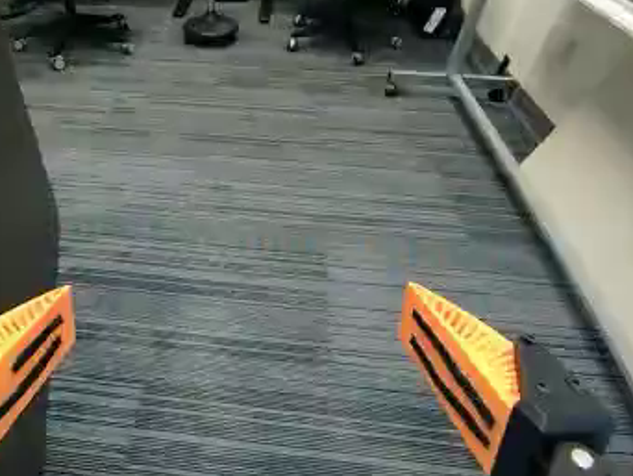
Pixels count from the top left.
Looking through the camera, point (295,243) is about 4.6 feet away.
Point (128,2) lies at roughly 8.8 feet from the camera.
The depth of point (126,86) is 6.3 feet.
